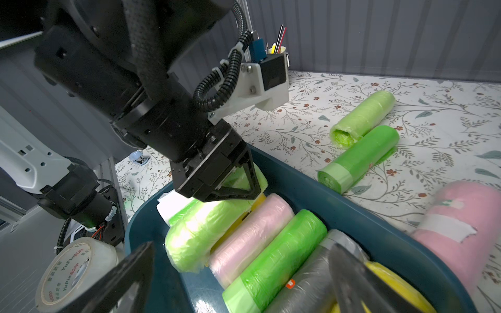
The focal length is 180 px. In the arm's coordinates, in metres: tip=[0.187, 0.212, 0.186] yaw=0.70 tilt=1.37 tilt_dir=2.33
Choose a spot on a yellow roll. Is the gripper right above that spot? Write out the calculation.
Yellow roll: pixel (399, 285)
Where the gripper would land: below the image
Error right in the image ≈ 0.112 m
Error up in the image ≈ 0.015 m
Image right, in the arm's axes = (cos(yaw), sin(yaw)) = (cos(0.70), sin(0.70)) = (0.765, 0.644)
Image up, in the arm's axes = (-sin(yaw), cos(yaw)) = (-0.644, 0.765)
Move = error right · image right + error up · image up = 0.112 · (0.765, 0.644) + 0.015 · (-0.644, 0.765) = (0.076, 0.084) m
Target = tip + move = (0.187, 0.212) + (0.076, 0.084) = (0.263, 0.296) m
Length of the move = √(0.076² + 0.084²) = 0.113 m
Lined up (within 0.02 m)? 0.113 ≥ 0.02, so no
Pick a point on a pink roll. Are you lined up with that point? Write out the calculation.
Pink roll: pixel (268, 218)
Where the gripper would land: below the image
Error right in the image ≈ 0.000 m
Error up in the image ≈ 0.093 m
Image right, in the arm's axes = (cos(yaw), sin(yaw)) = (cos(0.70), sin(0.70)) = (0.765, 0.644)
Image up, in the arm's axes = (-sin(yaw), cos(yaw)) = (-0.644, 0.765)
Move = error right · image right + error up · image up = 0.000 · (0.765, 0.644) + 0.093 · (-0.644, 0.765) = (-0.060, 0.071) m
Target = tip + move = (0.187, 0.212) + (-0.060, 0.071) = (0.127, 0.283) m
Length of the move = √((-0.060)² + 0.071²) = 0.093 m
Lined up (within 0.02 m)? 0.093 ≥ 0.02, so no
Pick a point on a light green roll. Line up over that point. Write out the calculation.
Light green roll: pixel (371, 111)
Where the gripper would land: below the image
Error right in the image ≈ 0.216 m
Error up in the image ≈ 0.266 m
Image right, in the arm's axes = (cos(yaw), sin(yaw)) = (cos(0.70), sin(0.70)) = (0.765, 0.644)
Image up, in the arm's axes = (-sin(yaw), cos(yaw)) = (-0.644, 0.765)
Move = error right · image right + error up · image up = 0.216 · (0.765, 0.644) + 0.266 · (-0.644, 0.765) = (-0.006, 0.343) m
Target = tip + move = (0.187, 0.212) + (-0.006, 0.343) = (0.181, 0.555) m
Length of the move = √((-0.006)² + 0.343²) = 0.343 m
Lined up to begin with (within 0.02 m)? 0.343 ≥ 0.02, so no
